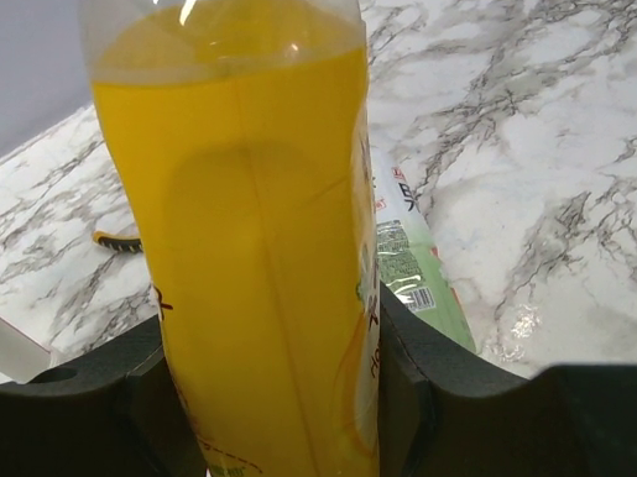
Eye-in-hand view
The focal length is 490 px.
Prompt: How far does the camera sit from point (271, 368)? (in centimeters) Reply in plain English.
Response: Around 8.2 cm.

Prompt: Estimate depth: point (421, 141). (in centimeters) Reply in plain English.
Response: 44.7 cm, roughly.

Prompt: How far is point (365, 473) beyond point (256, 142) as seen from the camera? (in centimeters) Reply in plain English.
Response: I'd say 3.3 cm.

